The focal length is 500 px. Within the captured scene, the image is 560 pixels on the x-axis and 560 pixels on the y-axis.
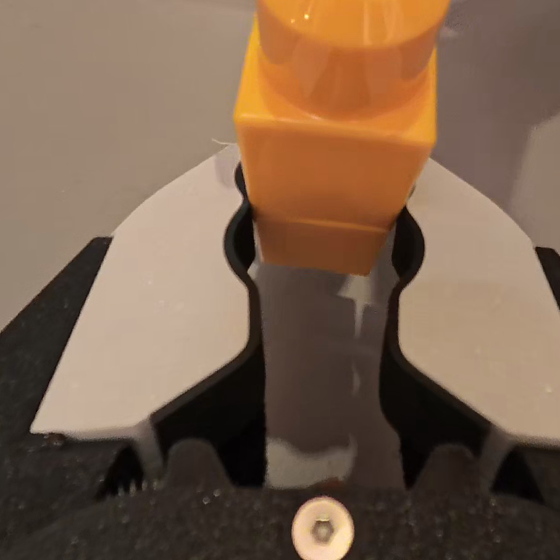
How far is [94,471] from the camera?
0.065 meters

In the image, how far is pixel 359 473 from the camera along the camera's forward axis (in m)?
0.195

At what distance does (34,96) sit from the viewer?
23.5 centimetres

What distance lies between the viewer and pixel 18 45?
0.798 feet

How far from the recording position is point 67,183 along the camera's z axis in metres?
0.224

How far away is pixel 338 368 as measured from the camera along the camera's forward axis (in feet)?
0.672

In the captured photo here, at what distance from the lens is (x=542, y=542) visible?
0.052 metres

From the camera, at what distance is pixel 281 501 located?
2.24 inches

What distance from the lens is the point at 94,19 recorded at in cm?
25.0
